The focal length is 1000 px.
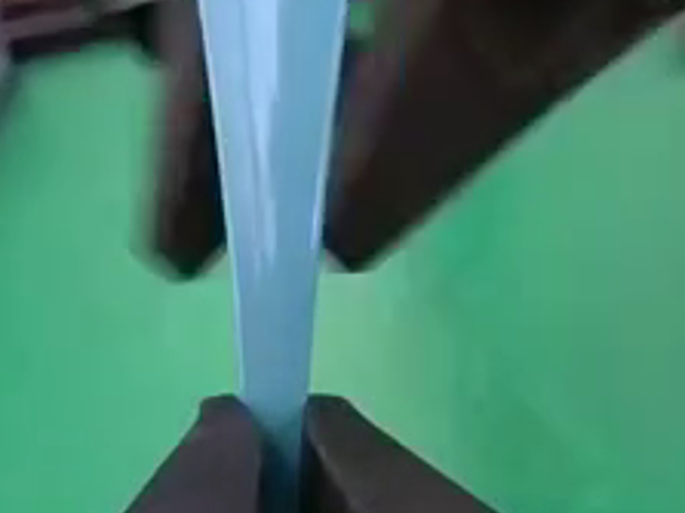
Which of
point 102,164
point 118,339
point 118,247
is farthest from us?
point 102,164

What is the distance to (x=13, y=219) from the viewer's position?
447mm

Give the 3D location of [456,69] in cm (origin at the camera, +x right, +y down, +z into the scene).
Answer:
(1.4, -2.4, 13.4)

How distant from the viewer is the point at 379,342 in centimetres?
34.8

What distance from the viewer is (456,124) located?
0.136m

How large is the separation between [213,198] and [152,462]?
20.0 cm

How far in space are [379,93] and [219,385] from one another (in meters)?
0.233

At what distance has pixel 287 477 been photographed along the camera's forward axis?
0.306 ft

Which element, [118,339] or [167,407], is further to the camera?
[118,339]

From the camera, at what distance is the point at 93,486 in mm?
319

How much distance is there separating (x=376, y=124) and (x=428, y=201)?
0.59 inches

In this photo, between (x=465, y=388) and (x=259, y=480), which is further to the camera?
(x=465, y=388)

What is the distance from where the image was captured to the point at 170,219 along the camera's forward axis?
144mm

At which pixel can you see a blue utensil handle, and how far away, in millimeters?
(262, 78), 94 millimeters

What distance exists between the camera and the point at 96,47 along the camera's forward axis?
0.565 meters

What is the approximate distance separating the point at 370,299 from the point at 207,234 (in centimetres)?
22.2

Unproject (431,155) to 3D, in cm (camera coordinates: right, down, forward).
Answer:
(1.1, -1.3, 13.4)

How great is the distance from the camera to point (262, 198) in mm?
96
